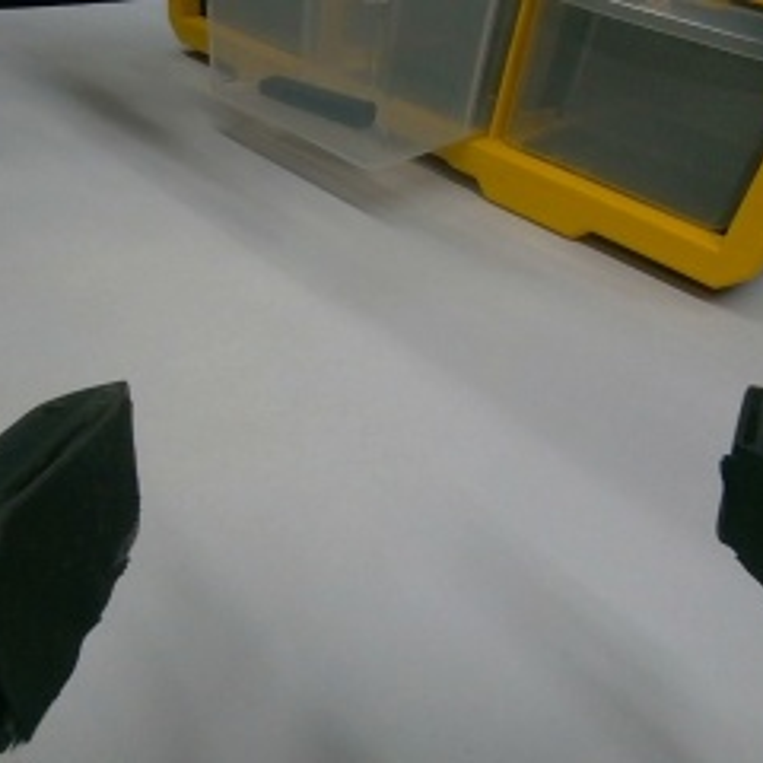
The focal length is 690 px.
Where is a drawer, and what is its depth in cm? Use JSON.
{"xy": [370, 65], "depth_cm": 28.0}
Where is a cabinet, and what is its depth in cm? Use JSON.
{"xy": [643, 208], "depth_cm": 29.8}
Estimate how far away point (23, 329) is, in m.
0.225
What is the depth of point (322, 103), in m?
0.304
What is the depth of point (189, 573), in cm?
16.3
